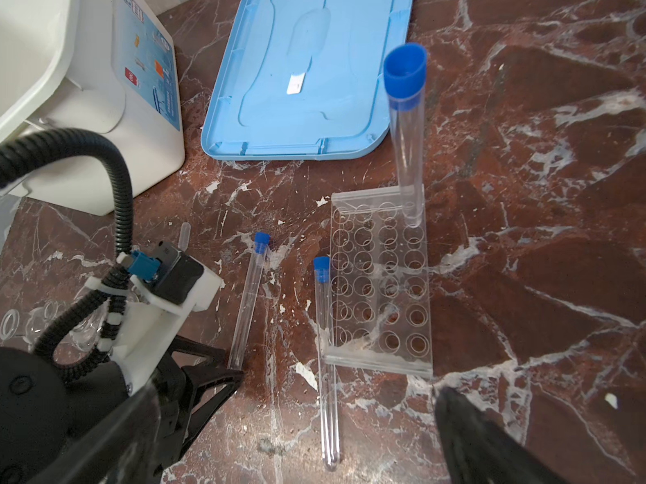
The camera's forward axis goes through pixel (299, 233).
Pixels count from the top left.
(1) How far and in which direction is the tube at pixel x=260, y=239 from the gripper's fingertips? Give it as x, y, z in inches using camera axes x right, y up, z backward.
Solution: (-1.3, 2.0, -7.9)
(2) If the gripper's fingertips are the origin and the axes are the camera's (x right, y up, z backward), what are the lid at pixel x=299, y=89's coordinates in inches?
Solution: (0.3, 8.7, -9.5)
